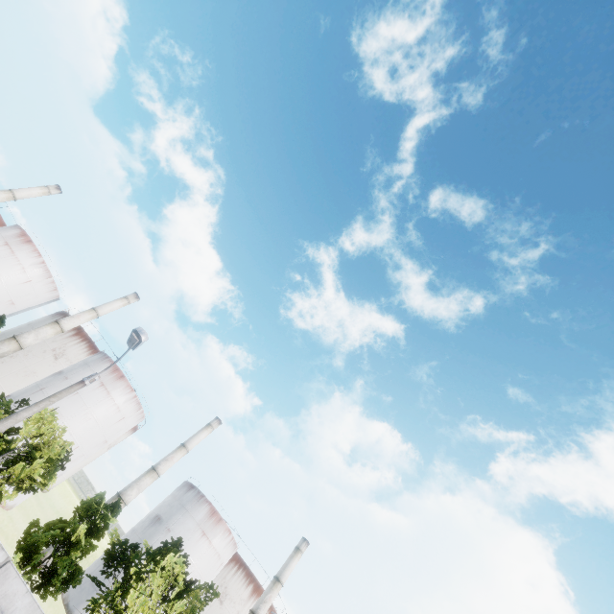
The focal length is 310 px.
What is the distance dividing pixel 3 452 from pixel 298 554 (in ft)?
148

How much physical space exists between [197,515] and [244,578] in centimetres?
4538

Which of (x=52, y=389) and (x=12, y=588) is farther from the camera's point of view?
(x=52, y=389)

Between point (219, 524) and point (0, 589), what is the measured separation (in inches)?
1395

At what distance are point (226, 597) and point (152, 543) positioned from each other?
148 feet

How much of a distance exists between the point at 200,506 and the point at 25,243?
46763 millimetres

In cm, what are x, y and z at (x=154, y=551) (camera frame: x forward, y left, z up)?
(1942, 962, -1545)

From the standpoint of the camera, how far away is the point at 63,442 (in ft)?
62.1

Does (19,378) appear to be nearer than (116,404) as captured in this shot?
No

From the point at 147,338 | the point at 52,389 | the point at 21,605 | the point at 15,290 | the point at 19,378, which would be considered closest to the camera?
the point at 147,338

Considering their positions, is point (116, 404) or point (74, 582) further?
point (116, 404)

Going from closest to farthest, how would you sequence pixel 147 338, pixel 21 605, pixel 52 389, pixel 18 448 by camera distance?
1. pixel 147 338
2. pixel 21 605
3. pixel 18 448
4. pixel 52 389

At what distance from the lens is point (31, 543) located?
667 inches

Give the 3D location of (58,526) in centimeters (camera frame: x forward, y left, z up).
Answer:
(1816, 1472, -1296)

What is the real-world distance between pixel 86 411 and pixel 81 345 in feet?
144

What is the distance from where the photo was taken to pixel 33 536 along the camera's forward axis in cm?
1827

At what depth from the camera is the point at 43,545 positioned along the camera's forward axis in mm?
18688

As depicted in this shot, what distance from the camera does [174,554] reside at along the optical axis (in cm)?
1872

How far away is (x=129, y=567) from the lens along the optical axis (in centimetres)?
1975

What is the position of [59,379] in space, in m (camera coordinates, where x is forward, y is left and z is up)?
(42.41, 34.26, -10.01)

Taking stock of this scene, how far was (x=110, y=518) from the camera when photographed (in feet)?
64.4

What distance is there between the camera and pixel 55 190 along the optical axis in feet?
173

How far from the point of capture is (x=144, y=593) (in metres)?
18.6
